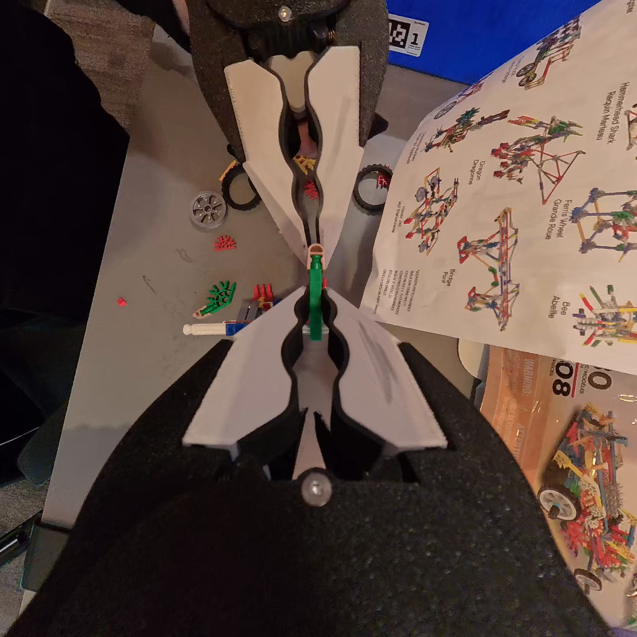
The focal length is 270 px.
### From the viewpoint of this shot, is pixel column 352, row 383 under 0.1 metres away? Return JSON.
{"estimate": true}

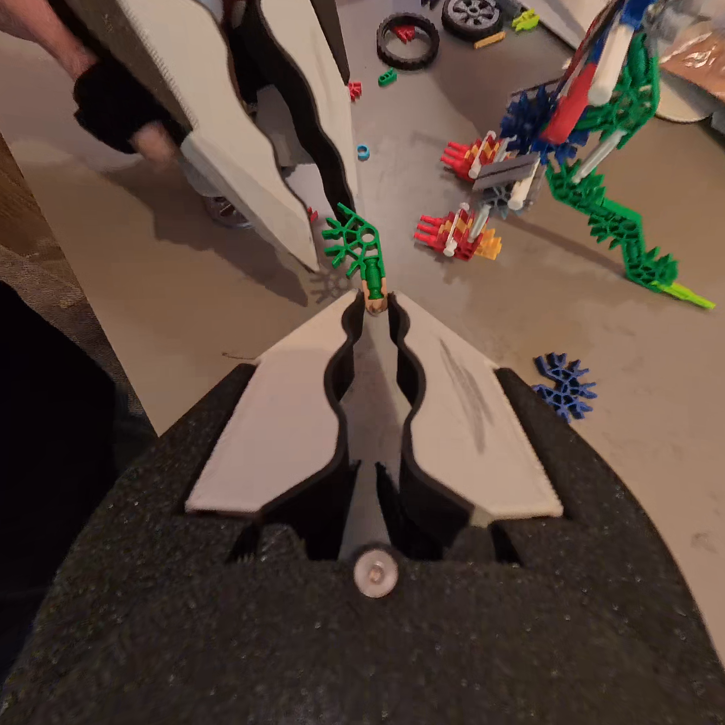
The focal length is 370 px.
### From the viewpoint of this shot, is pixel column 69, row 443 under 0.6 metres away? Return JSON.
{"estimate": true}

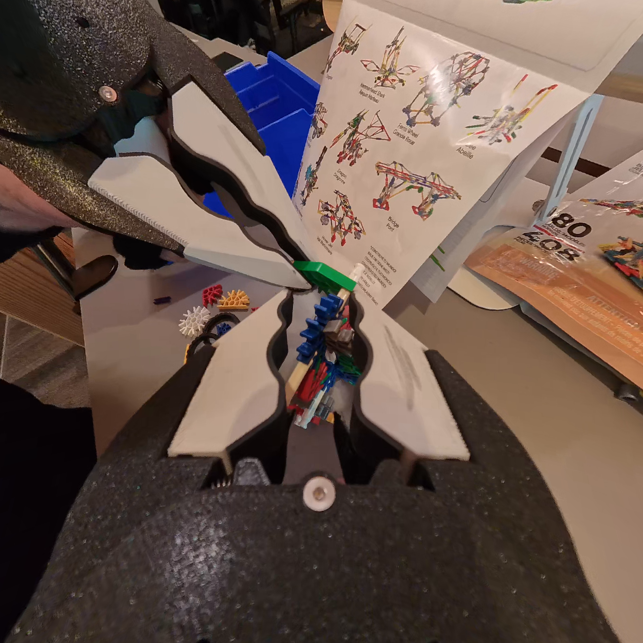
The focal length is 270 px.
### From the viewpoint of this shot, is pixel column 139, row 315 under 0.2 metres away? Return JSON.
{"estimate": false}

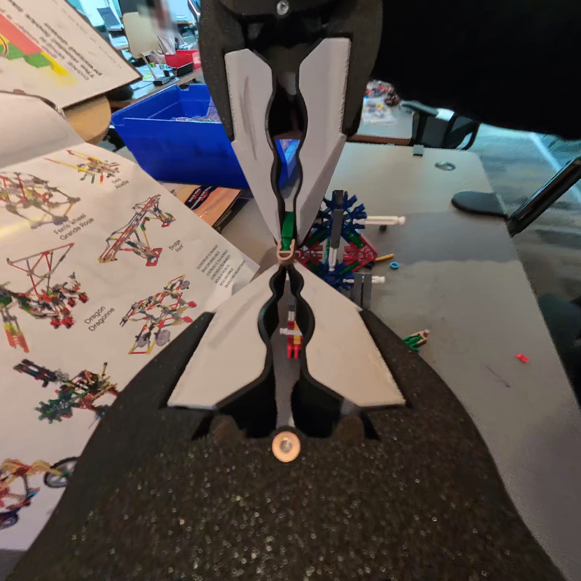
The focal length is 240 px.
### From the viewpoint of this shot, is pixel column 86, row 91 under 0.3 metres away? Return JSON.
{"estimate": true}

